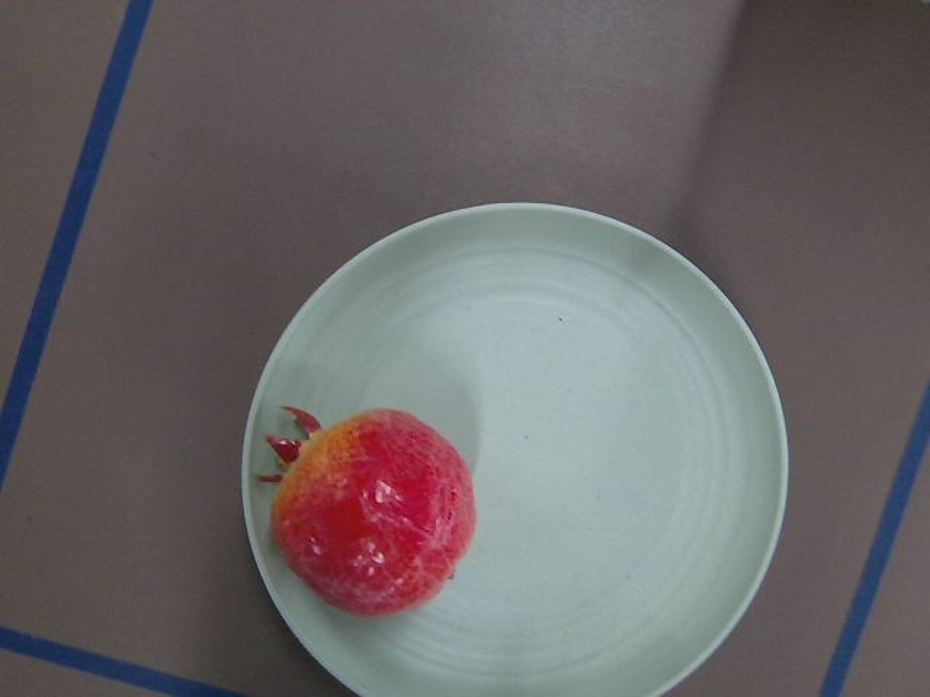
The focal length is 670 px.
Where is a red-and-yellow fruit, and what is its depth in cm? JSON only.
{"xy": [372, 508], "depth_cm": 23.6}
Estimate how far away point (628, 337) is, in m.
0.305
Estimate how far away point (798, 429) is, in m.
0.315
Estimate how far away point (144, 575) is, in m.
0.309
